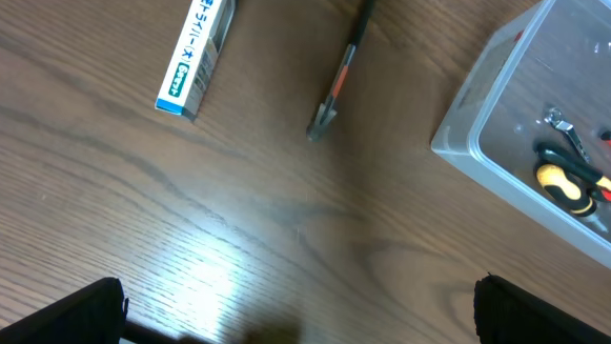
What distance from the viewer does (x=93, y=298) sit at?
8.1 cm

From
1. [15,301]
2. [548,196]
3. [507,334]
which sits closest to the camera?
[507,334]

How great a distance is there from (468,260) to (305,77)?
0.28 metres

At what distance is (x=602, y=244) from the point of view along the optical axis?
328mm

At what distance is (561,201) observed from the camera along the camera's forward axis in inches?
15.65

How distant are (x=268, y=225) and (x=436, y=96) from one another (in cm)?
23.4

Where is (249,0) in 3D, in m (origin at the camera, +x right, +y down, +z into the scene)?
(-0.057, -0.176, 0.350)

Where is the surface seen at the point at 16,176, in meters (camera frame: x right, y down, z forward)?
(-0.278, 0.004, 0.327)

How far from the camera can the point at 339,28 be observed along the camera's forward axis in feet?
1.19

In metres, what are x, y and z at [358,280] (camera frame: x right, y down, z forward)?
(0.058, 0.119, 0.375)

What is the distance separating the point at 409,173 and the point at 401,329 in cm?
17.7

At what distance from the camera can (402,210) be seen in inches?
14.91

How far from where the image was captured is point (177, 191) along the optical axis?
1.139 ft

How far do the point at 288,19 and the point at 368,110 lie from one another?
0.13 m

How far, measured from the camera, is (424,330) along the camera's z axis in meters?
0.39

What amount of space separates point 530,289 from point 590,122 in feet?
0.70

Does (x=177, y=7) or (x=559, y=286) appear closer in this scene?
(x=177, y=7)

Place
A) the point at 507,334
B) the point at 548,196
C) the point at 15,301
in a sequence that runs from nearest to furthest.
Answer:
1. the point at 507,334
2. the point at 15,301
3. the point at 548,196

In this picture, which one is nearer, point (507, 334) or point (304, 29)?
point (507, 334)

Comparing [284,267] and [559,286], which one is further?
[559,286]

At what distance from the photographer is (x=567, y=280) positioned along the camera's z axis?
0.41 metres

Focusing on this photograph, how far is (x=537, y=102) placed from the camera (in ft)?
1.30

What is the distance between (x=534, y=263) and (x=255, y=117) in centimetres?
37.0
